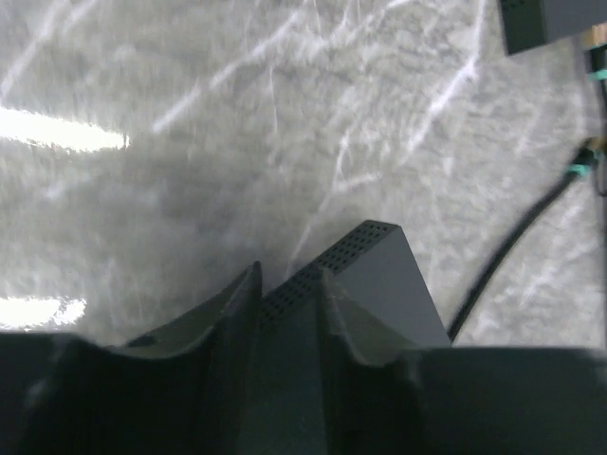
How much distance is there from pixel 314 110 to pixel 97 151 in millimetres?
91

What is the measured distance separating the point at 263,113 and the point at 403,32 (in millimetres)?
88

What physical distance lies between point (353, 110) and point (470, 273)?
0.422 ft

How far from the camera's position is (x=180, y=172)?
14.7 cm

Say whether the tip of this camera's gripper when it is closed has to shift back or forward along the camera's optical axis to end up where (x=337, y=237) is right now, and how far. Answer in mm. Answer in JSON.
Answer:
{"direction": "forward", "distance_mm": 34}

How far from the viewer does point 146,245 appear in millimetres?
145

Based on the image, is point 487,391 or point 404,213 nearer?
point 487,391

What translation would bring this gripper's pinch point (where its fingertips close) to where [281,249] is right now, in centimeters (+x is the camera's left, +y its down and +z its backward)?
(0.4, -0.9, -2.2)

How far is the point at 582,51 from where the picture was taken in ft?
0.83

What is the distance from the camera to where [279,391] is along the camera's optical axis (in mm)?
152

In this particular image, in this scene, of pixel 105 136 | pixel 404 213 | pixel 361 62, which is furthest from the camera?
pixel 404 213

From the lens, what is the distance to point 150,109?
13.9 cm

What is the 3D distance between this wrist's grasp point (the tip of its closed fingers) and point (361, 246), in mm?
41

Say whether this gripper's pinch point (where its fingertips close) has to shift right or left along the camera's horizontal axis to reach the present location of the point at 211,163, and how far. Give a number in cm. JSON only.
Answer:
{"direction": "left", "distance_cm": 3.1}

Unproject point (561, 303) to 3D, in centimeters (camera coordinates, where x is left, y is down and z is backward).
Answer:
(-19.9, 5.7, -28.2)

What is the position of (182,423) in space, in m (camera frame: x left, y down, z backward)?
(0.020, 0.032, -0.061)

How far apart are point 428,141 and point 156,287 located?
0.510ft

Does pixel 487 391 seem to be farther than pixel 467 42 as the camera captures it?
No

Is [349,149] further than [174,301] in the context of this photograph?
Yes

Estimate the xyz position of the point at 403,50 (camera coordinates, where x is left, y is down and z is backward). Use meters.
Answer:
(-0.051, -0.091, -0.187)

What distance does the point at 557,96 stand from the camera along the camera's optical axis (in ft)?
0.81

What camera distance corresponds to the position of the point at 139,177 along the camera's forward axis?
0.14 meters

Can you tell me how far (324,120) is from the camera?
17.2cm

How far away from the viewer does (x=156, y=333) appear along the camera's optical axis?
0.08 meters

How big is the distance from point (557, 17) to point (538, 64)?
0.04 meters

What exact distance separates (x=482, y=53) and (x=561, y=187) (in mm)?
120

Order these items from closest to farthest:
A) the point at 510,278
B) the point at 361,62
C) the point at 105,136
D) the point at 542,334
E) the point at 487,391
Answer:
the point at 487,391
the point at 105,136
the point at 361,62
the point at 510,278
the point at 542,334
